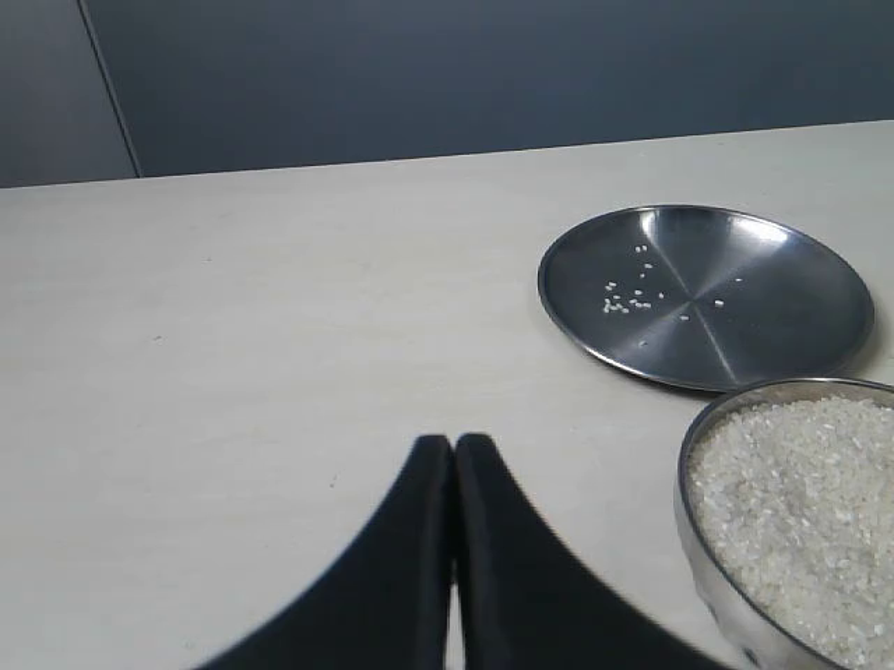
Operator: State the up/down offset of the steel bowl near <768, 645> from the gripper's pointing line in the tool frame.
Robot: 10.1 cm down
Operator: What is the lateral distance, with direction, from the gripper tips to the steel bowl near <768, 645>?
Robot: 9.8 cm right
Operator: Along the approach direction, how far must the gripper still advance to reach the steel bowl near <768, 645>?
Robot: 6.2 cm
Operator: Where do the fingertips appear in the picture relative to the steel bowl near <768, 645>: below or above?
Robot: above
